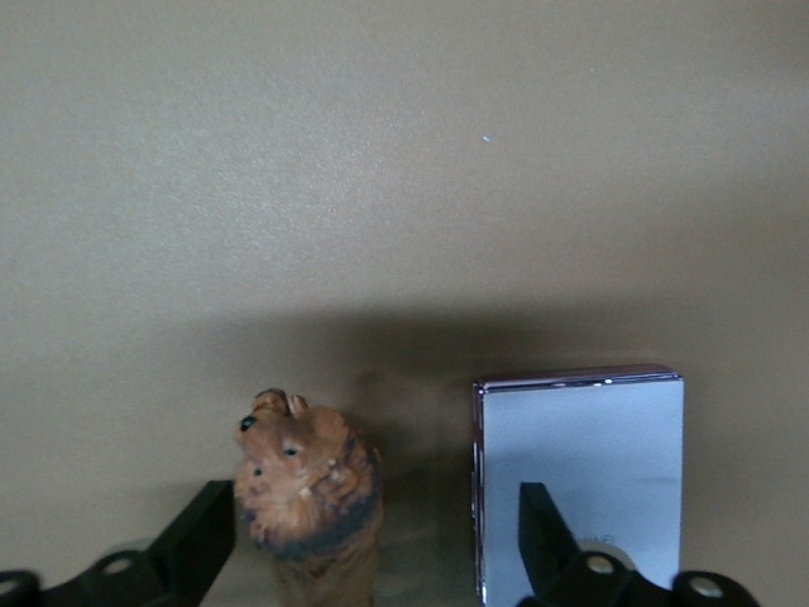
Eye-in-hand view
1. In this picture, how far from the camera is the darker mane at <311, 544>?
11.1 cm
2. From the wrist camera view, is the darker mane at <311, 544> on the gripper's left side? Write 1 for yes and 0 for no.
1
